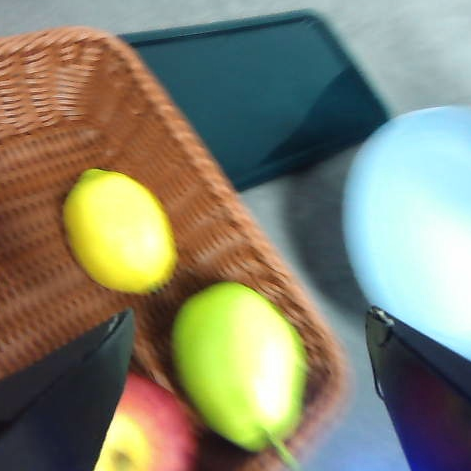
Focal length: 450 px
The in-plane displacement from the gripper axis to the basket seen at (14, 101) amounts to 154 millimeters to the left and 47 millimeters up.
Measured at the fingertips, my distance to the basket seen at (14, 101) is 251 millimeters.
